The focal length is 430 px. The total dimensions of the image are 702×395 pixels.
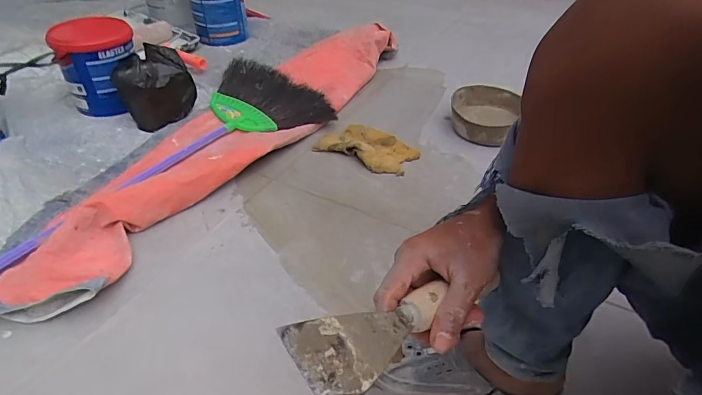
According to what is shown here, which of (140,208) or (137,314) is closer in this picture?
(137,314)

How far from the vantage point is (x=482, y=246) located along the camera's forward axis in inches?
13.95

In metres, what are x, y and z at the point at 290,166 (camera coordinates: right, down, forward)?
(-0.126, -0.066, 0.905)

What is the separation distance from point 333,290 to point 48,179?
24.14 inches

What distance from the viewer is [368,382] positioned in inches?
10.99

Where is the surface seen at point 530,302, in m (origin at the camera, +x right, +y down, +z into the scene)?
(0.161, 0.095, 0.389)

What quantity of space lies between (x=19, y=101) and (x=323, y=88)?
751mm

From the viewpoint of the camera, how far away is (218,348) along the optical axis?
0.595 meters

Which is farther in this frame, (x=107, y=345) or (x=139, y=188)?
(x=139, y=188)

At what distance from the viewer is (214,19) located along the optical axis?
137.8cm

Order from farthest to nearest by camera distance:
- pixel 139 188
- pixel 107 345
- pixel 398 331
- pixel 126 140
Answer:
pixel 126 140
pixel 139 188
pixel 107 345
pixel 398 331

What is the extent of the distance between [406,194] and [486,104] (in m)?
0.420

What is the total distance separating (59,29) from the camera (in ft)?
3.214

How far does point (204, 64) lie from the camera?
47.99 inches

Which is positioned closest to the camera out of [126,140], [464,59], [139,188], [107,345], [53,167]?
[107,345]

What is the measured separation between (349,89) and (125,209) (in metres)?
0.679

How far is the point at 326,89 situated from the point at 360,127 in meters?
0.188

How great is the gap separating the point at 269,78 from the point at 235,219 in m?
0.482

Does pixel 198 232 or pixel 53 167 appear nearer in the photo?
pixel 198 232

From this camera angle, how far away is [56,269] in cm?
66.3

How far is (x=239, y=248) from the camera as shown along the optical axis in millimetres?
740

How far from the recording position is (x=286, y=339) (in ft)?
0.922

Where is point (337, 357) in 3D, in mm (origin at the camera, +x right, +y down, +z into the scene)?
(-9, 106, 285)
